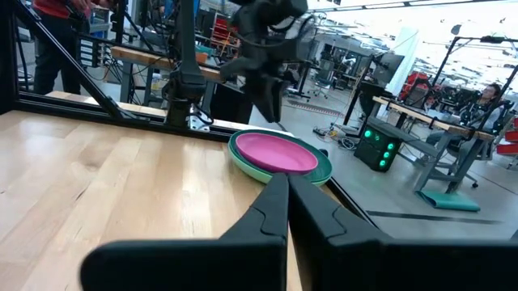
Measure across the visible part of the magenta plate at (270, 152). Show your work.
True span ≈ 19.5 cm
Opposite edges: (236, 141), (315, 167)
Span in pixels = √((315 - 236)² + (167 - 141)²) = 83 px
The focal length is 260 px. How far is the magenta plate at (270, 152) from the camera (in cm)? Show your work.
Depth = focal length · true span / span in pixels = 260 · 19.5 / 83 = 61.1 cm
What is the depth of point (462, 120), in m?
2.99
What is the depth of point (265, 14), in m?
0.44
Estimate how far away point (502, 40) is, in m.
3.44
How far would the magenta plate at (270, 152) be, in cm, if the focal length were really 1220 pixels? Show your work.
Depth = focal length · true span / span in pixels = 1220 · 19.5 / 83 = 286.6 cm
